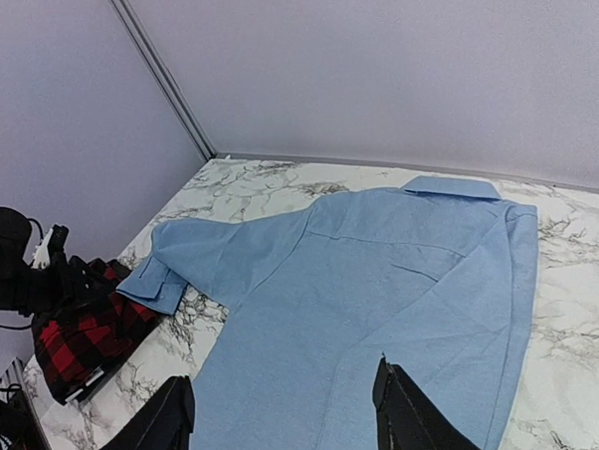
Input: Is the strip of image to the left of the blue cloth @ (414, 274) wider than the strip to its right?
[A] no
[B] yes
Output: B
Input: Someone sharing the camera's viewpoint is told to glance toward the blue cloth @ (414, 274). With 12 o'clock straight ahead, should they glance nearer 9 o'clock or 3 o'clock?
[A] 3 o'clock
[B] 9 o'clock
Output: A
